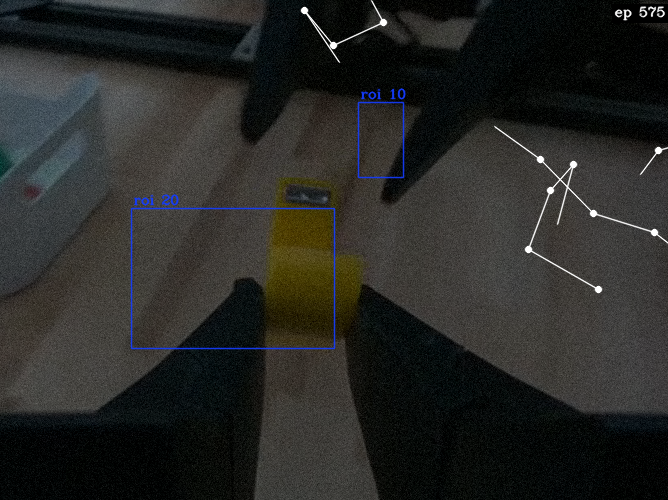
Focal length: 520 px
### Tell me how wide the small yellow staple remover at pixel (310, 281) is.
0.7 inches

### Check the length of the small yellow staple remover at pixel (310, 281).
1.5 inches

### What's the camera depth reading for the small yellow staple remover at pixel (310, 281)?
3.9 inches

